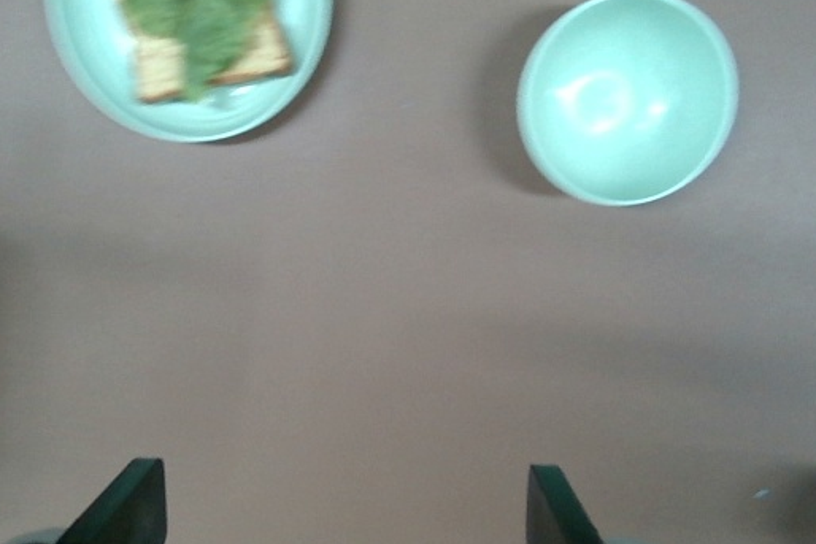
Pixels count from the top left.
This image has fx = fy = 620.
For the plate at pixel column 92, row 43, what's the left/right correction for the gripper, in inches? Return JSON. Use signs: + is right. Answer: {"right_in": -8.0}
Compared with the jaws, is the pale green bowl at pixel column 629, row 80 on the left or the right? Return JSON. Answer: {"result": "right"}
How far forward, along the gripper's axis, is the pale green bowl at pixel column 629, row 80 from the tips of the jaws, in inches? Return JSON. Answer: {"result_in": 11.1}
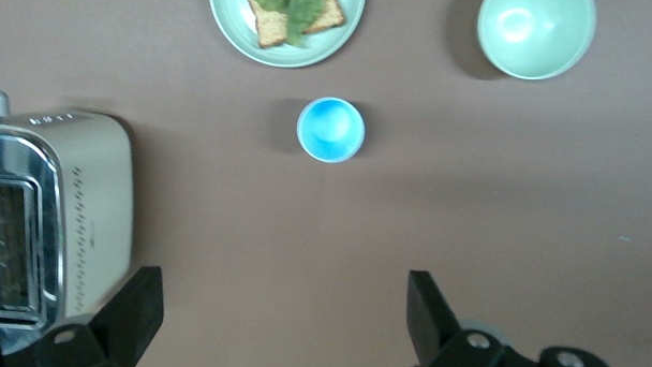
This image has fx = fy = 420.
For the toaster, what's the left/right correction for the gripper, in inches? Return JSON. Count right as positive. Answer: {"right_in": -10.0}
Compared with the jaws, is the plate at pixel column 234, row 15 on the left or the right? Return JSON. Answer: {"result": "left"}
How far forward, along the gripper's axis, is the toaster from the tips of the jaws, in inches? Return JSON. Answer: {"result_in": 9.9}
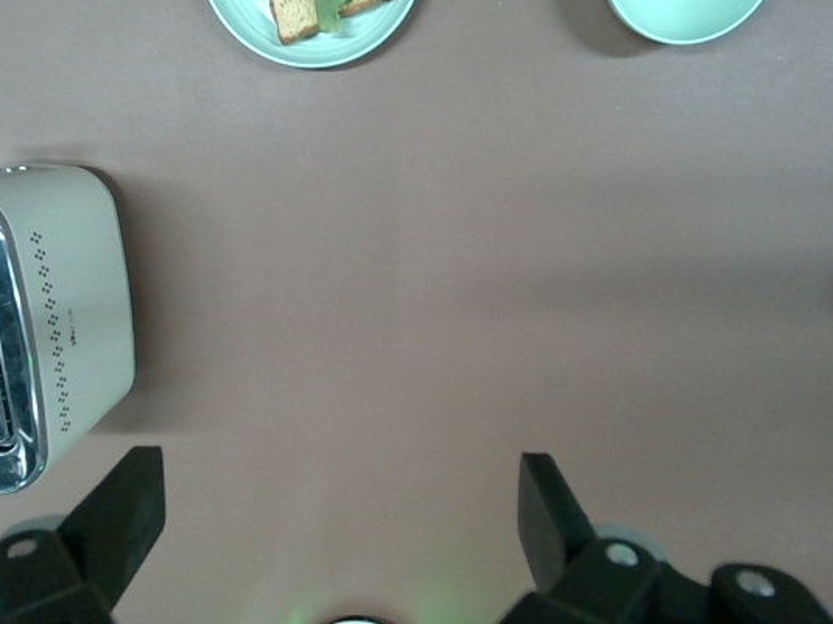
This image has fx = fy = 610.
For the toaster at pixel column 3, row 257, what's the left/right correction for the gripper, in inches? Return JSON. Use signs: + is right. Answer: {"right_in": -10.3}
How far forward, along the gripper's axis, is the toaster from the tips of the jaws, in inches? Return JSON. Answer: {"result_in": 10.6}
